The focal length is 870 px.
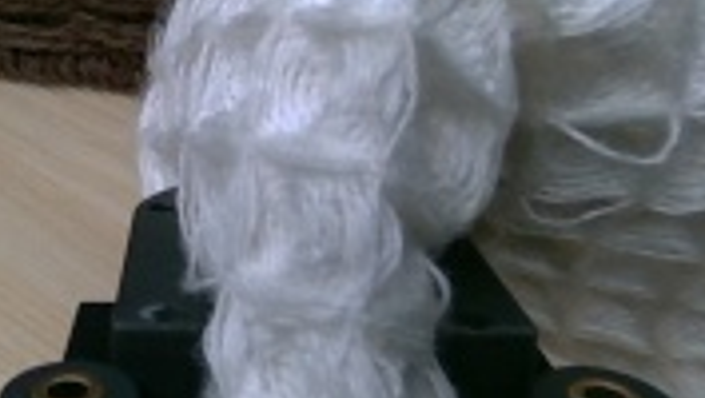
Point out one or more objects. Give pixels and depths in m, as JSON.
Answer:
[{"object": "white cloth", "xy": [587, 89], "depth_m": 0.085}]

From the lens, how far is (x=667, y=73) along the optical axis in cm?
8.4

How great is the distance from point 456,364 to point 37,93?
0.153 m

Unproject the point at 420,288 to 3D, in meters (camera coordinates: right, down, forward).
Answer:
(0.005, 0.008, 0.076)

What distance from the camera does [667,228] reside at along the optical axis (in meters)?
0.099

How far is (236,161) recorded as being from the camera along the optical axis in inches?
3.02

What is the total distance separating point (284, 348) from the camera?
0.235 ft

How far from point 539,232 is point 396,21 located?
0.039 m

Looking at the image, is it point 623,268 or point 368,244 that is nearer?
point 368,244

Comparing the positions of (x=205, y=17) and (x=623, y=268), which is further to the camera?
(x=623, y=268)

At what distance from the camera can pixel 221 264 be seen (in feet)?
0.257

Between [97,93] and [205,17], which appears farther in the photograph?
[97,93]

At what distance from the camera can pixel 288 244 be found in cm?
7.3

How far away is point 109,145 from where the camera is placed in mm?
192

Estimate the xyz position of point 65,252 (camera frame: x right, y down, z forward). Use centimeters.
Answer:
(-6.0, 1.1, 17.5)

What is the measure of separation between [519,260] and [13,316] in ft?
0.346

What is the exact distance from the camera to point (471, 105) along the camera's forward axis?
79mm
